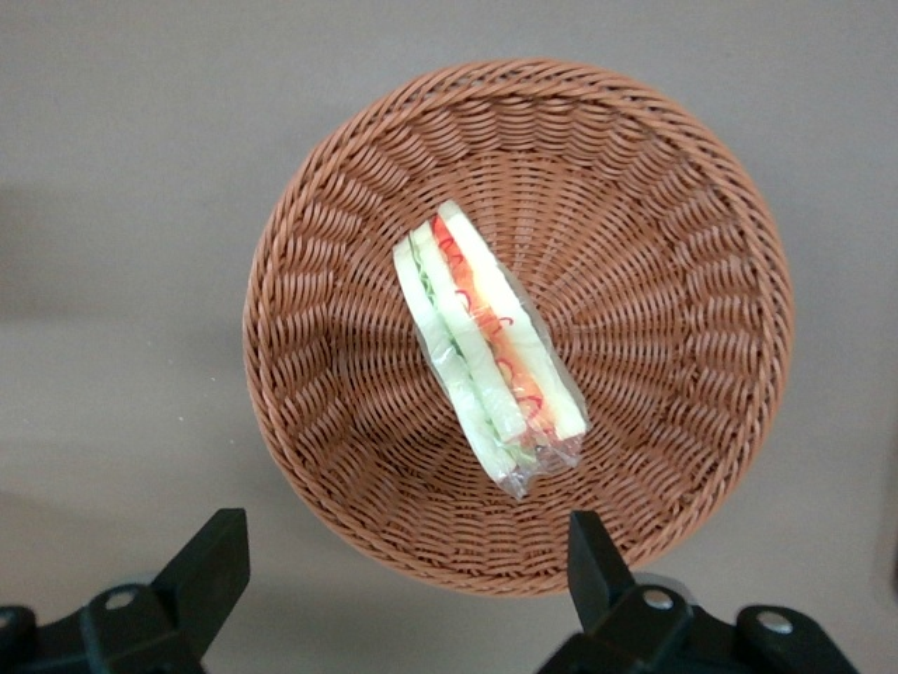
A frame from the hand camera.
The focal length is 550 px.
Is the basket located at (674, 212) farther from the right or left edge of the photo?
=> left
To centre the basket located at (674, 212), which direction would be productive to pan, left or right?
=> right
